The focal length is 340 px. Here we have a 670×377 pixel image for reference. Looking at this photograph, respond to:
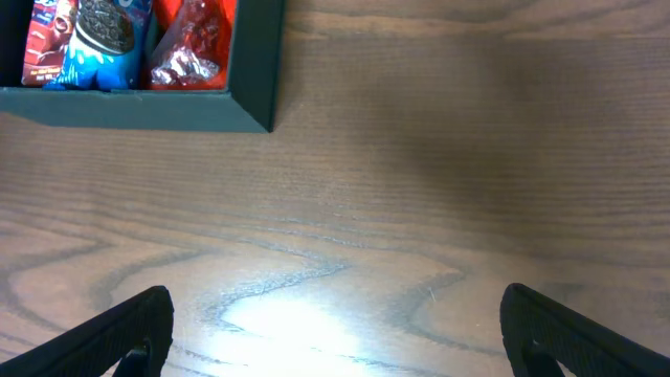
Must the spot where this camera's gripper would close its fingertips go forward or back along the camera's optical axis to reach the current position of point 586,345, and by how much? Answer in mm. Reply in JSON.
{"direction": "back", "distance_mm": 31}

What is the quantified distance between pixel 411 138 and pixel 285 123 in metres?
0.10

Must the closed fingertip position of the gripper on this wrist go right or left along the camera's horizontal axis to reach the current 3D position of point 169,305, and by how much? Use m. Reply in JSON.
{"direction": "left", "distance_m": 0.046}

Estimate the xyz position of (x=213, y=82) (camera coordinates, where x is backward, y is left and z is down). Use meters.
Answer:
(-0.239, 0.084, -0.074)

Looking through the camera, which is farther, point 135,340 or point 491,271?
point 491,271

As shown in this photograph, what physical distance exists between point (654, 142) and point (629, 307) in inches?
4.52

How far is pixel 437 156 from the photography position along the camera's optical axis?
253 mm

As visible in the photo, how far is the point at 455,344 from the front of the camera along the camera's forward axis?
0.763 feet

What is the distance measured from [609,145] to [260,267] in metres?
0.27

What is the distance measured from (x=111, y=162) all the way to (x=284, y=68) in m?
0.17

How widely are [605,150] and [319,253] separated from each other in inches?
8.56

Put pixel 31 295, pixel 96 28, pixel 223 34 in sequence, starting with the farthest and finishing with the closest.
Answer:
pixel 31 295
pixel 223 34
pixel 96 28

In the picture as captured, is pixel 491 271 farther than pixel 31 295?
No

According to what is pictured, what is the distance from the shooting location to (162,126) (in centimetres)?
27.0

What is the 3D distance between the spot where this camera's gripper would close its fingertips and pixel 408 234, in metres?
0.16

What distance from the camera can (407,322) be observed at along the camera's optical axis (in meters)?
0.24

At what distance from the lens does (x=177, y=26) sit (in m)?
0.25

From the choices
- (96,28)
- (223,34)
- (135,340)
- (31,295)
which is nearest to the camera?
(135,340)

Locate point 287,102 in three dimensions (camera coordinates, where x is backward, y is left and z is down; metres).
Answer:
(-0.274, 0.036, -0.068)

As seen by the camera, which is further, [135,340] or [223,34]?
[223,34]

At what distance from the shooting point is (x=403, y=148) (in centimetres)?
25.7

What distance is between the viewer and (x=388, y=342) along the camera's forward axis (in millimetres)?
238

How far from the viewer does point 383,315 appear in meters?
0.24

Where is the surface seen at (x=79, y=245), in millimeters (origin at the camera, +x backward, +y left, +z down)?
(-279, 209, 49)

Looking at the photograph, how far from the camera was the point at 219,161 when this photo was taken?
27.4 cm

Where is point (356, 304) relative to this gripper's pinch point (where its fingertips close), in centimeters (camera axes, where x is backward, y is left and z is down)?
(-15.0, -1.8, 5.0)

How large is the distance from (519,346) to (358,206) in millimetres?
175
